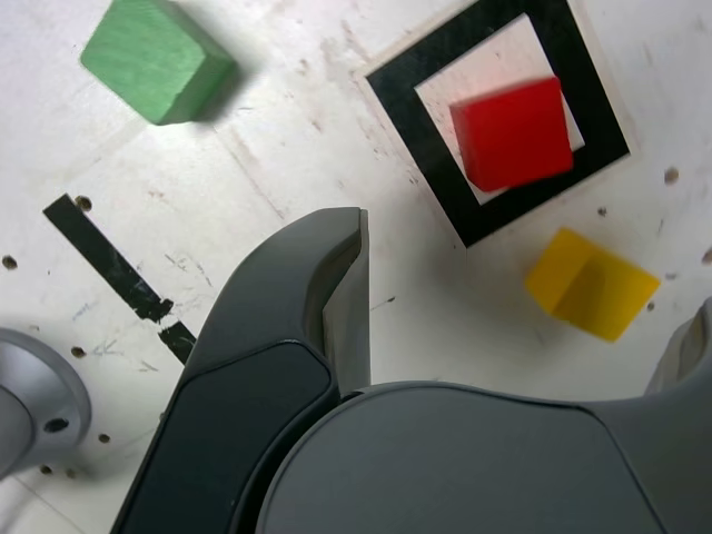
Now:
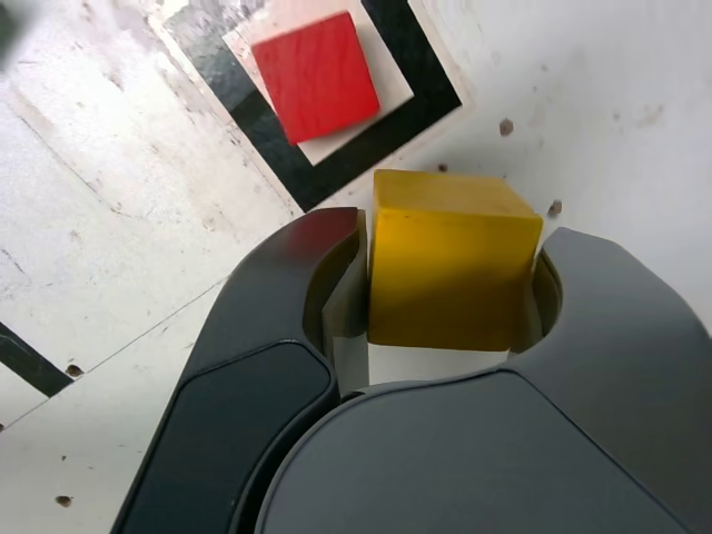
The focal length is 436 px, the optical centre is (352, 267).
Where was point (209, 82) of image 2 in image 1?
[399, 129]
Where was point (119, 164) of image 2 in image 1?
[308, 196]
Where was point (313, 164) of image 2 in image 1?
[480, 203]
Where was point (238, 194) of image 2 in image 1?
[408, 227]
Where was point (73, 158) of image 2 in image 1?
[270, 190]
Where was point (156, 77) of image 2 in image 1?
[352, 122]
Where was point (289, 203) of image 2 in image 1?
[453, 237]
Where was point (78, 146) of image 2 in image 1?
[275, 179]
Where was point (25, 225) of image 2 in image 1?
[220, 245]
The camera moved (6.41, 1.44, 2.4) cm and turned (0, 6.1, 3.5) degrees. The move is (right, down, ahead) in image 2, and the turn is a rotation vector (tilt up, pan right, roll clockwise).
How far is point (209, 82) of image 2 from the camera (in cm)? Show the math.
In image 1: (399, 129)
Lens distortion: small
Corrected for the turn = (399, 129) rotated by (0, -6.1, -3.5) degrees = (344, 128)
Parallax in x = 344 − 209 = 135 px
Pixels from centre = 344 − 352 = -8 px
Depth = (focal length × move right − pixels from centre × move ahead) ÷ parallax = (436 × 6.41 − (-8) × 2.4) ÷ 135 = (2794.76 − (-19.2)) ÷ 135 = 2813.96 ÷ 135 = 20.8 cm
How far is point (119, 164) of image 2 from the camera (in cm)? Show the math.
In image 1: (308, 196)
Lens distortion: small
Corrected for the turn = (308, 196) rotated by (0, -6.1, -3.5) degrees = (256, 199)
Parallax in x = 256 − 119 = 137 px
Pixels from centre = 256 − 352 = -96 px
Depth = (focal length × move right − pixels from centre × move ahead) ÷ parallax = (436 × 6.41 − (-96) × 2.4) ÷ 137 = (2794.76 − (-230.4)) ÷ 137 = 3025.16 ÷ 137 = 22.1 cm
